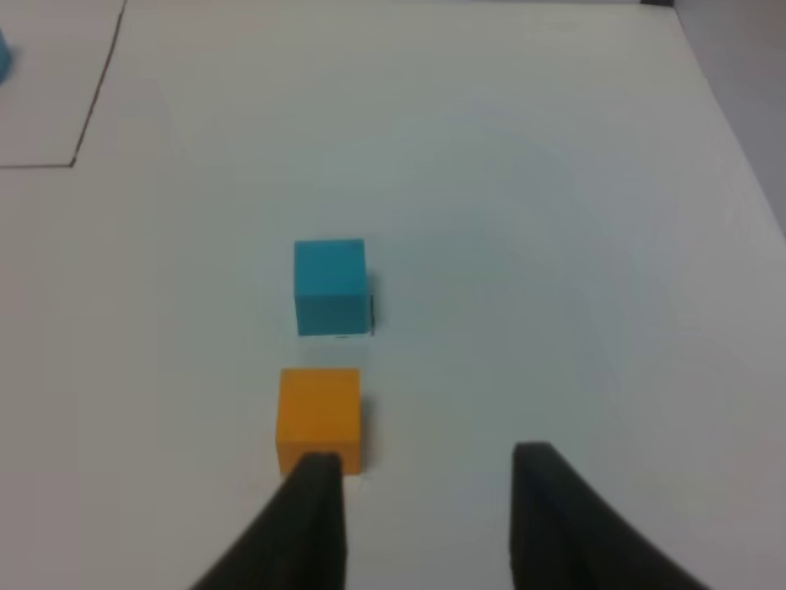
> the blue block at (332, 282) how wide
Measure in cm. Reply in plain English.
Approximately 3.9 centimeters.
